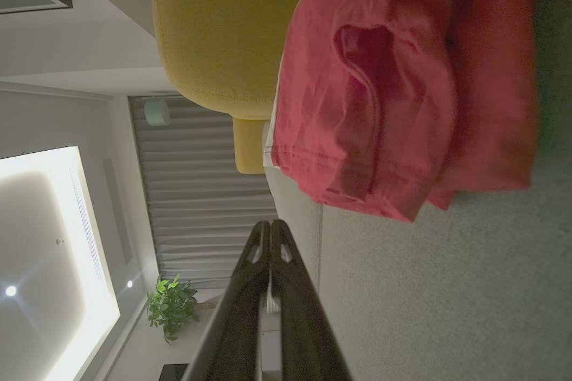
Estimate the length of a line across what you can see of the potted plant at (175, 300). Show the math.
Actual size: about 72.6 cm
Edge pixels: (149, 325), (190, 287)
Apparent size = sqrt((190 - 149)^2 + (325 - 287)^2) = 56 px
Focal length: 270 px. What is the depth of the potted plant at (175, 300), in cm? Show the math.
Distance from the camera = focal length * actual size / apparent size = 270 * 72.6 / 56 = 350.0 cm
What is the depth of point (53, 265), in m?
2.696
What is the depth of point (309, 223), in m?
0.699
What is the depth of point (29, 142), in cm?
231.6
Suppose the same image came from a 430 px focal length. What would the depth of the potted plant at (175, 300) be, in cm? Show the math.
Distance from the camera = focal length * actual size / apparent size = 430 * 72.6 / 56 = 557.5 cm
